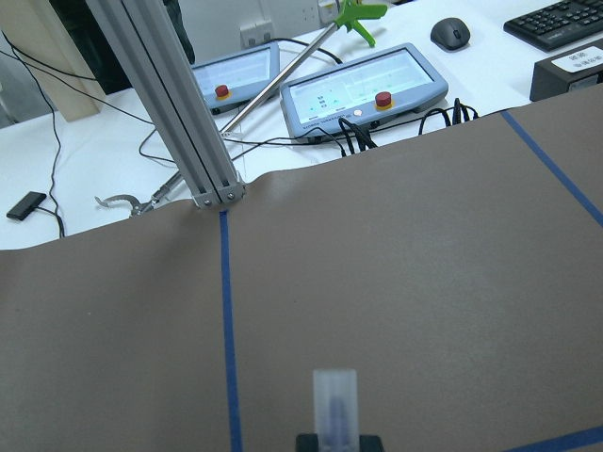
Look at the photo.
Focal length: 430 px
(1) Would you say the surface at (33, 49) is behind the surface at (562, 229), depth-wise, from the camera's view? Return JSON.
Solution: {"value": true}
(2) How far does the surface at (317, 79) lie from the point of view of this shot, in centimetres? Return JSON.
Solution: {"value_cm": 92.4}
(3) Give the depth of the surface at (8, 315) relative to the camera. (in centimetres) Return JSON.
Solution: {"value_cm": 54.2}
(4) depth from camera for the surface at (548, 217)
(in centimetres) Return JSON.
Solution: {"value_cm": 45.5}
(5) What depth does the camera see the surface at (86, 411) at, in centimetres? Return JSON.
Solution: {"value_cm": 42.5}
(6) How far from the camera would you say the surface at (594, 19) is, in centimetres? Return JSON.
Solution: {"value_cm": 85.2}
